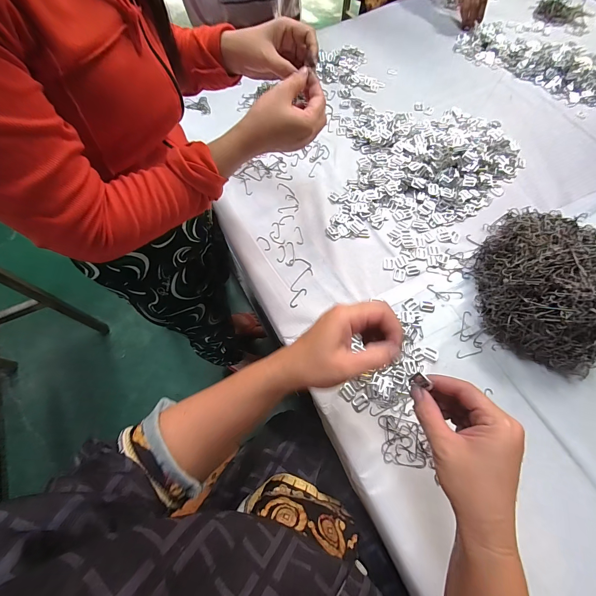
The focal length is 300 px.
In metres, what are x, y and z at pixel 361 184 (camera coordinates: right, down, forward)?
(0.121, -0.216, 0.572)

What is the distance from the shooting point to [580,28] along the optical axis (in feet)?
2.544

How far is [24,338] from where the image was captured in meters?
1.190

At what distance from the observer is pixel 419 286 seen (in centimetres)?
49.3

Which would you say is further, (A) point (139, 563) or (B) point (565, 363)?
(B) point (565, 363)

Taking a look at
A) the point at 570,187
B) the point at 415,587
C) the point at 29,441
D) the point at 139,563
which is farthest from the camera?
the point at 29,441

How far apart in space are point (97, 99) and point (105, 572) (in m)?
0.372

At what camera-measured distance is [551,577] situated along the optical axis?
345 millimetres

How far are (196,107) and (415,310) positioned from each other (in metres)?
0.642

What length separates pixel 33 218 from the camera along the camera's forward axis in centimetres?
27.3

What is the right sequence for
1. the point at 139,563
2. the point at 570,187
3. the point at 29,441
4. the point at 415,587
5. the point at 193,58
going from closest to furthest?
the point at 139,563
the point at 415,587
the point at 193,58
the point at 570,187
the point at 29,441

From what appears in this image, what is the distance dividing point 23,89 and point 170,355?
1251mm

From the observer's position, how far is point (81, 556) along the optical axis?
5.90 inches

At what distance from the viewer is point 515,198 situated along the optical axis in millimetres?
562

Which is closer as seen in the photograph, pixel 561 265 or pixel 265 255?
pixel 561 265

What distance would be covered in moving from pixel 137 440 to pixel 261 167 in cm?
51.6

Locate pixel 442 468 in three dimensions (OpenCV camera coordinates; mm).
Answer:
(113, 134, 236)

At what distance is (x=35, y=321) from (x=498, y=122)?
166.2 centimetres

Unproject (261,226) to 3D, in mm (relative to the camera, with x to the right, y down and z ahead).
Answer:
(-65, -130, 545)

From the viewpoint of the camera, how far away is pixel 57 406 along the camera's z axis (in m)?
1.198

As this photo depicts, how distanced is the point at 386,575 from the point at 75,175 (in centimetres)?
59.9

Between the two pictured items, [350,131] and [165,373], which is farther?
[165,373]

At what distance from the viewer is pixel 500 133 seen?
61.6 cm
